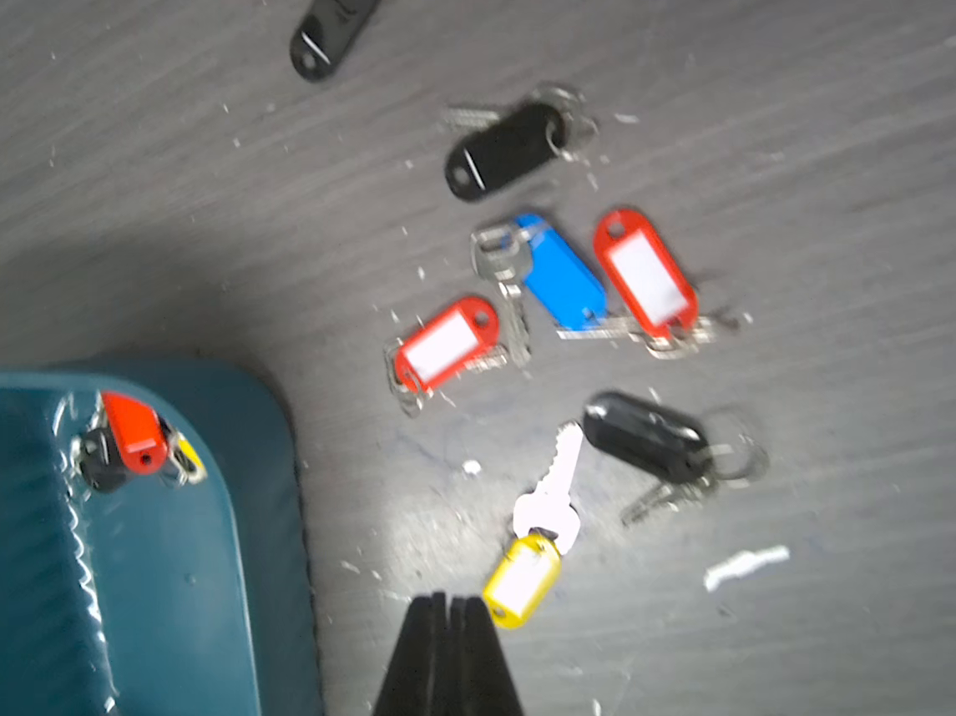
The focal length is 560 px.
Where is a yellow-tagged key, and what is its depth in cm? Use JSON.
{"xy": [529, 568], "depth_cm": 23.9}
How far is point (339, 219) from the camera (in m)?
0.24
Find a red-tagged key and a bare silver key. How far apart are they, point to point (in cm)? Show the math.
Red-tagged key: at (658, 294), depth ≈ 20.7 cm
Bare silver key: at (502, 255), depth ≈ 22.3 cm
Difference in the image plane ≈ 5.9 cm
Depth difference = 22.3 - 20.7 = 1.6 cm
Total distance = sqrt(difference in the image plane^2 + depth difference^2) = sqrt(5.9^2 + 1.6^2) = 6.1 cm
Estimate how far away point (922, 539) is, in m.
0.20
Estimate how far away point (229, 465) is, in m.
0.20
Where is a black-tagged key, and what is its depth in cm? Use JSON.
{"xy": [346, 2], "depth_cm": 21.9}
